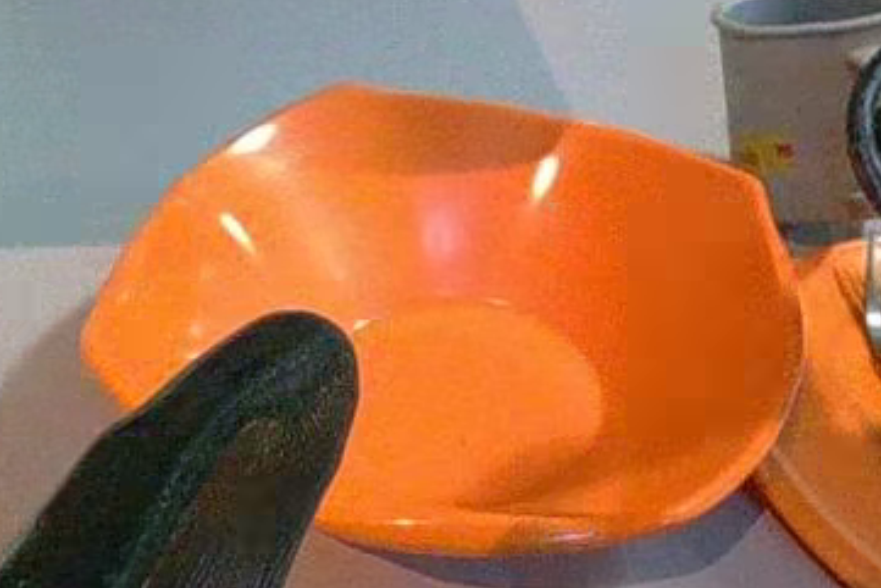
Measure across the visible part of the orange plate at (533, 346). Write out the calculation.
True span: about 17.9 cm
Endpoints: (123, 256), (787, 403)
Span in the image = sqrt((787 - 123)^2 + (403 - 256)^2) = 680 px
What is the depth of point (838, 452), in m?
0.297
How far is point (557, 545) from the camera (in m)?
0.205
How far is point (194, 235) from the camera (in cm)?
28.6
